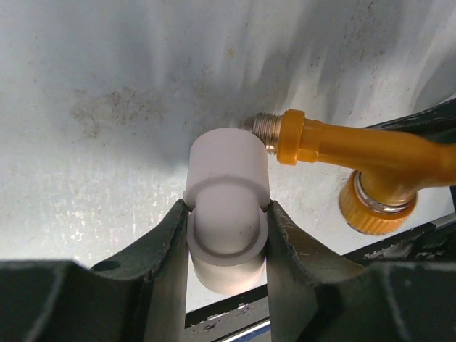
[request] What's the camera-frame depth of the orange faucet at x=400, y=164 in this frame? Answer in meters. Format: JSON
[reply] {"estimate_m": 0.136}
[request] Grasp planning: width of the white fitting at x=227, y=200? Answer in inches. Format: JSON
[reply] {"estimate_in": 1.1}
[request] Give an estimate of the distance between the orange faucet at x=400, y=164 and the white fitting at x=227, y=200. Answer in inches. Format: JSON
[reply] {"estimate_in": 3.1}
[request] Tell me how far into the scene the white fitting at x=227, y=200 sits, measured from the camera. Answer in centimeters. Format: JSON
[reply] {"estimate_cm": 11.9}
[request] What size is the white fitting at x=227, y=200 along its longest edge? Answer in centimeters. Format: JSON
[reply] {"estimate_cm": 7.0}
